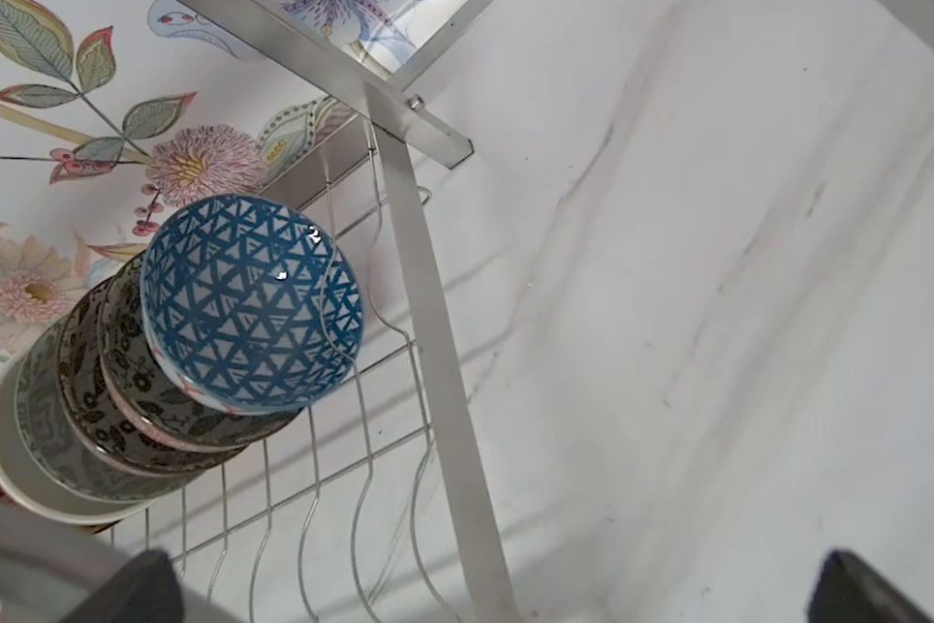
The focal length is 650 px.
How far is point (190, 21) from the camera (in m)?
0.439
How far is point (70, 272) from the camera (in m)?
0.547
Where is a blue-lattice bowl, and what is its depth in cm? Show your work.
Location: (251, 296)
Opposite edges: (240, 196), (264, 413)
Size in pixels = sqrt((264 - 240)**2 + (413 - 196)**2) = 218 px
Physical size ~ 11.4 cm
Distance = focal length * physical size / size in pixels = 650 * 11.4 / 218 = 34.0 cm
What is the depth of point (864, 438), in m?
0.243
